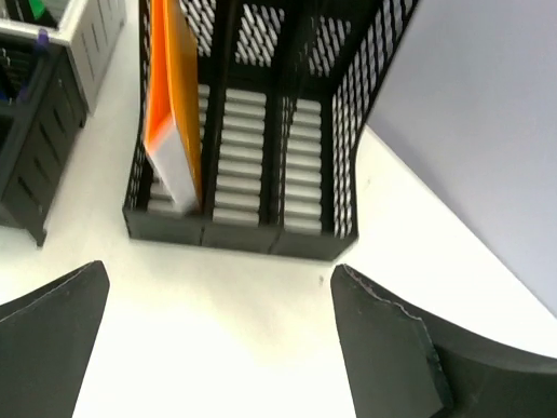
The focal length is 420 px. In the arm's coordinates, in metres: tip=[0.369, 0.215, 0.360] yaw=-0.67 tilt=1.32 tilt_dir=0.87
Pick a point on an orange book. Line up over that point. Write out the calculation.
Orange book: pixel (173, 131)
Where the gripper would land: (187, 372)
Error right in the image ≈ -0.027 m
Error up in the image ≈ 0.150 m
Image right, in the arm's axes = (cos(yaw), sin(yaw)) = (cos(-0.67), sin(-0.67)) = (0.784, -0.621)
Image up, in the arm's axes = (-sin(yaw), cos(yaw)) = (0.621, 0.784)
Move = error right × image right + error up × image up = -0.027 × (0.784, -0.621) + 0.150 × (0.621, 0.784) = (0.072, 0.134) m
Goal = tip + move = (0.369, 0.215) + (0.072, 0.134) = (0.441, 0.349) m
Distance to move = √(0.072² + 0.134²) = 0.152 m
Lined up to begin with (within 0.02 m)? 0.152 ≥ 0.02, so no
